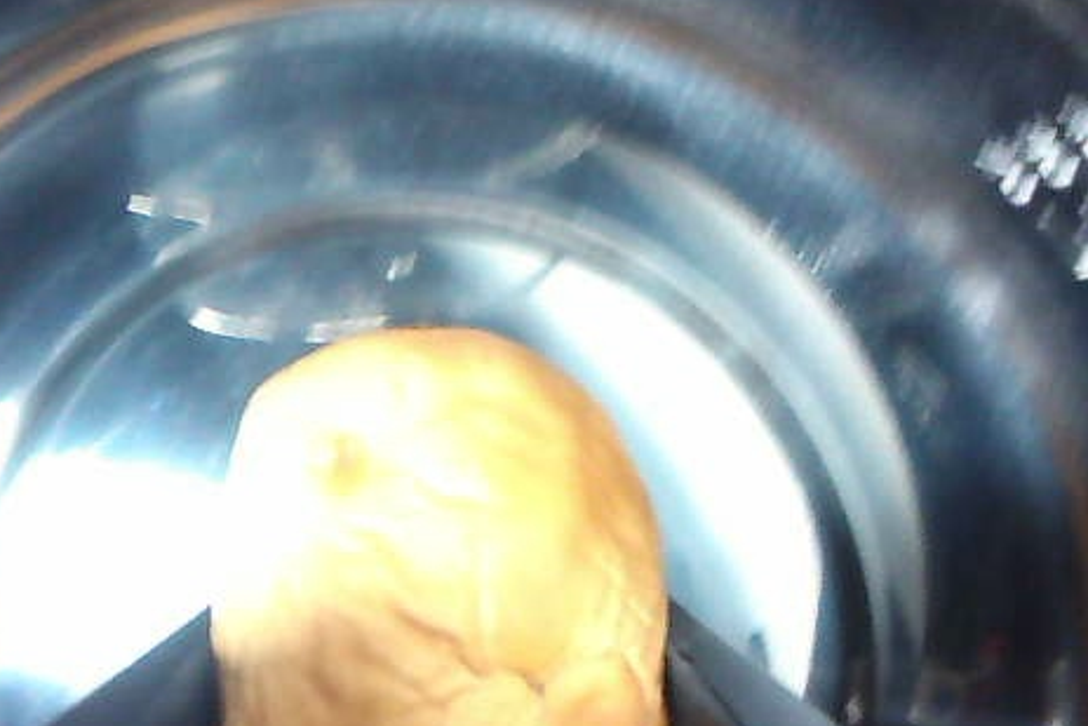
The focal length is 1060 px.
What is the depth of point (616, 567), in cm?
10.2
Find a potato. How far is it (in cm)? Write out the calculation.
Position in the image: (438, 640)
Edges: (212, 636), (666, 636)
Size in the image = 666 − 212 = 454 px
Physical size ≈ 4.4 cm
Distance = focal length × physical size / size in the image = 1060 × 4.4 / 454 = 10.3 cm
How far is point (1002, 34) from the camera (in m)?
0.11
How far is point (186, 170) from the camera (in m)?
0.14
